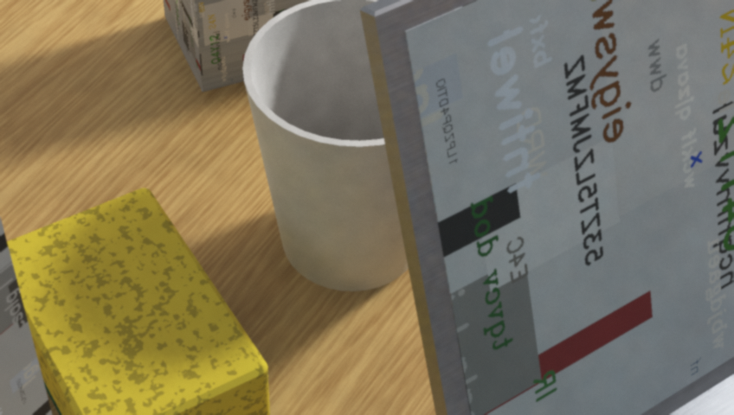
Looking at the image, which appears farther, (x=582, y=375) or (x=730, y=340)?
(x=730, y=340)

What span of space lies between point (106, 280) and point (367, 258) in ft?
0.351

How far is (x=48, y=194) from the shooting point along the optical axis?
619 millimetres

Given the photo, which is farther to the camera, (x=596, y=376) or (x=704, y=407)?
(x=704, y=407)

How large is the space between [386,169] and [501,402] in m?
0.100

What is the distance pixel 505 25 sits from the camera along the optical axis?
0.416 meters

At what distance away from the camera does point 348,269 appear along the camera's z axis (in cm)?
57.1

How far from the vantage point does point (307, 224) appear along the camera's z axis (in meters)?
0.552

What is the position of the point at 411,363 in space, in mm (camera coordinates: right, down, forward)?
(18, 64, 561)

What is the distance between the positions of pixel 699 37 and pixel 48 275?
26.2 cm

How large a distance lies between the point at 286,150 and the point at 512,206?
0.109 metres

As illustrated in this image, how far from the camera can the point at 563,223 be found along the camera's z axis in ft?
1.514

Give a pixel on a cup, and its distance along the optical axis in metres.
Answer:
(319, 173), 0.519 metres

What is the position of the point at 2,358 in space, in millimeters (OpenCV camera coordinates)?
(-105, 43, 394)

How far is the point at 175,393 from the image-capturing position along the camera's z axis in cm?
49.9

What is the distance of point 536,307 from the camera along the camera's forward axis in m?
0.469

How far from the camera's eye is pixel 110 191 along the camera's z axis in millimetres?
621

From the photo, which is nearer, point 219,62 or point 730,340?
point 730,340
